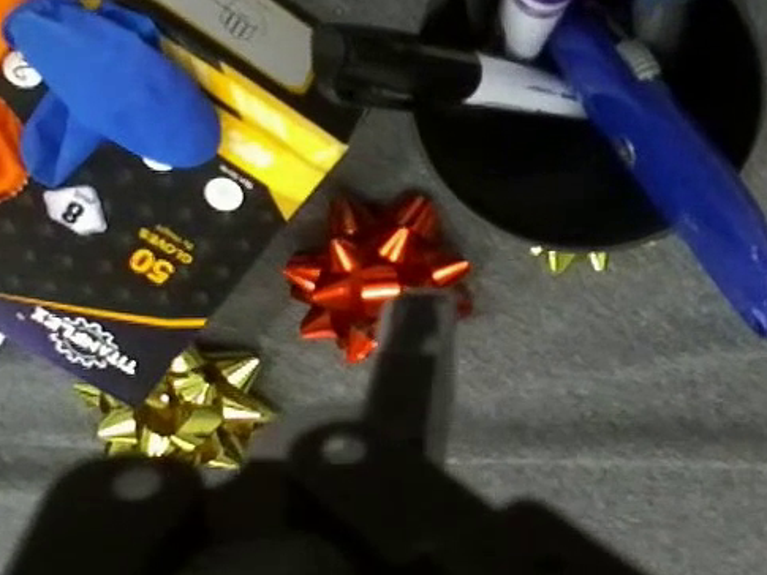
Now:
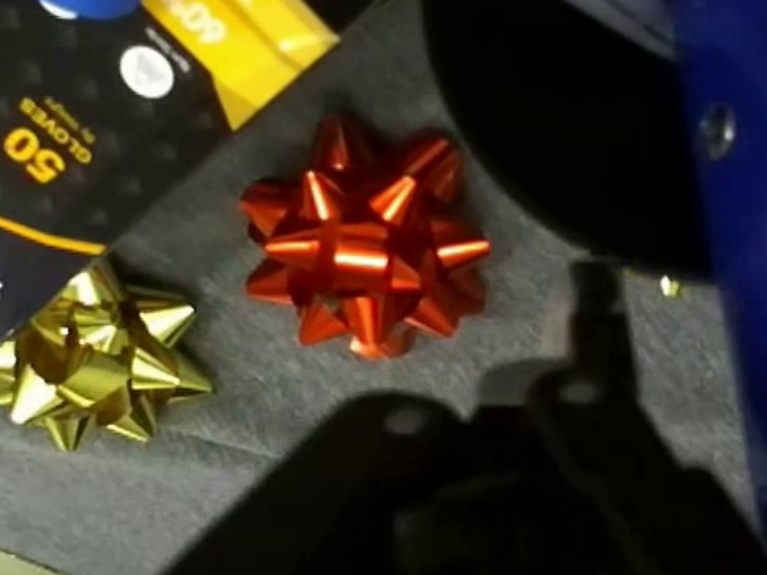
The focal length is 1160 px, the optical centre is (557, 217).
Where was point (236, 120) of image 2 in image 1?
[287, 213]
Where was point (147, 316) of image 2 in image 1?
[226, 372]
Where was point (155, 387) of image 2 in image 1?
[242, 424]
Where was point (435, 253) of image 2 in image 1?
[431, 277]
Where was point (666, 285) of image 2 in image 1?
[596, 262]
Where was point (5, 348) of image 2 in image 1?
[129, 416]
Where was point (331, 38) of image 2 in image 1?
[342, 147]
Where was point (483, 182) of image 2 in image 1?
[456, 219]
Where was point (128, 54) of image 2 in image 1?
[210, 185]
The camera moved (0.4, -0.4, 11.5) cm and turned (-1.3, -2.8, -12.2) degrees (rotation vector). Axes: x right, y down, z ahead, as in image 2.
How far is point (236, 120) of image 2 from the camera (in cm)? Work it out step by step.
In image 1: (287, 213)
Lens distortion: small
With the camera's turn undone = (287, 213) rotated by (1.3, 2.8, 12.2) degrees = (355, 137)
Disparity in x = 355 - 236 = 119 px
Pixels from centre = 355 - 557 = -202 px
Depth = (focal length × move right - pixels from centre × move ahead) / disparity = (1160 × 0.4 - (-202) × 11.5) / 119 = (464 - (-2323)) / 119 = 2787 / 119 = 23.4 cm
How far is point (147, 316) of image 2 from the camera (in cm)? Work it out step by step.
In image 1: (226, 372)
Lens distortion: small
With the camera's turn undone = (226, 372) rotated by (1.3, 2.8, 12.2) degrees = (265, 277)
Disparity in x = 265 - 147 = 118 px
Pixels from centre = 265 - 557 = -292 px
Depth = (focal length × move right - pixels from centre × move ahead) / disparity = (1160 × 0.4 - (-292) × 11.5) / 118 = (464 - (-3358)) / 118 = 3822 / 118 = 32.4 cm
